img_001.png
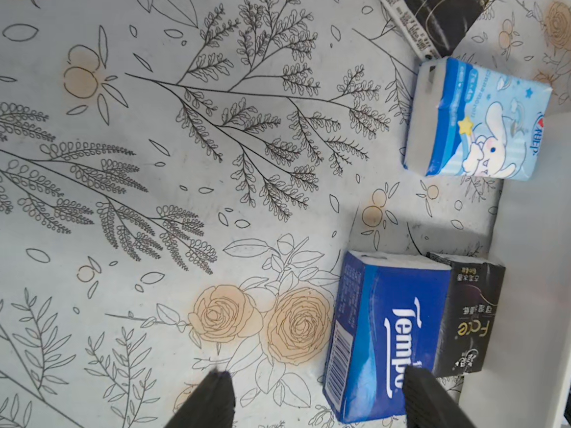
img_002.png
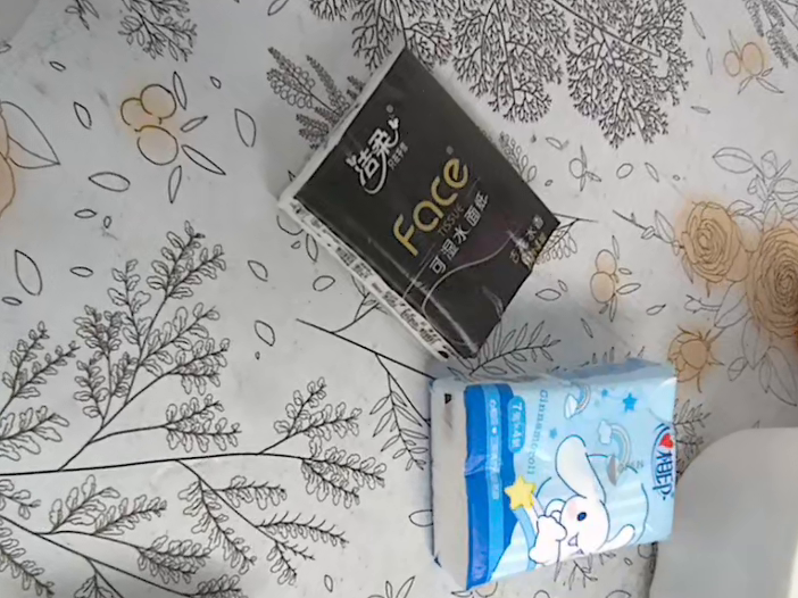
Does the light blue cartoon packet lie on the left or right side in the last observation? right
